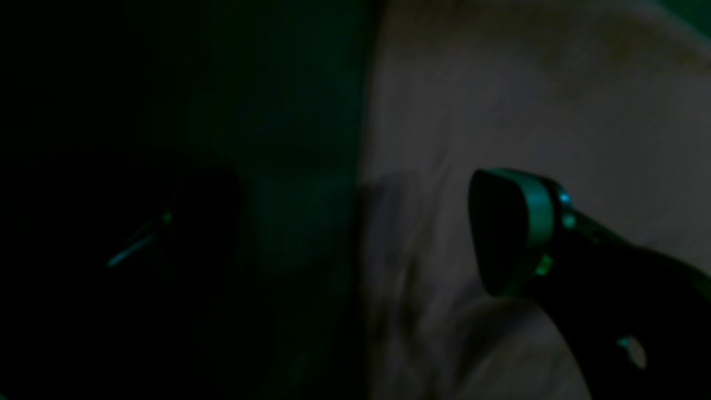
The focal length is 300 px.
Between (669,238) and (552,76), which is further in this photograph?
(669,238)

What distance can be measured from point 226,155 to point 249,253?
1.87 inches

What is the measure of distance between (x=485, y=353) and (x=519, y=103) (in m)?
0.147

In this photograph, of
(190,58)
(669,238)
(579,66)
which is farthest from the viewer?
(669,238)

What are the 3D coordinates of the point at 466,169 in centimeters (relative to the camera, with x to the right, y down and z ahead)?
(5.5, -1.7, 15.6)

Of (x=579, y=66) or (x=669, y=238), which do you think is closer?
(x=579, y=66)

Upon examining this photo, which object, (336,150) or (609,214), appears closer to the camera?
(336,150)

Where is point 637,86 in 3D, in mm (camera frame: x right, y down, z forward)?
(158, -66, 169)

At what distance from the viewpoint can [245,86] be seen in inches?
5.09

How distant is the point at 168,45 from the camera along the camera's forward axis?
0.398 ft

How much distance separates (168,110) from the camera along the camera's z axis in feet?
0.415

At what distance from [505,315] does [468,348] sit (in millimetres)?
30

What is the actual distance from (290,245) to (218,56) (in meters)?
0.089

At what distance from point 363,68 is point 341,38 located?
0.016 meters

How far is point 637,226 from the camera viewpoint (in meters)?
0.195

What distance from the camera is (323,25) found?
13.0 centimetres

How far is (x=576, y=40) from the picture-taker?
0.156m

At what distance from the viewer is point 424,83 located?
0.143 meters

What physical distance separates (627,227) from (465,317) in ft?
0.407

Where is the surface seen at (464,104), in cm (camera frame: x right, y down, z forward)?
(5.1, -4.8, 14.9)

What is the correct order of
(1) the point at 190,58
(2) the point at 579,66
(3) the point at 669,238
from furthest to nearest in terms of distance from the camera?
(3) the point at 669,238 > (2) the point at 579,66 > (1) the point at 190,58

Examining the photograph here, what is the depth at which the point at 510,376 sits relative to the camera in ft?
0.639

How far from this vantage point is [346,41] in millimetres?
133
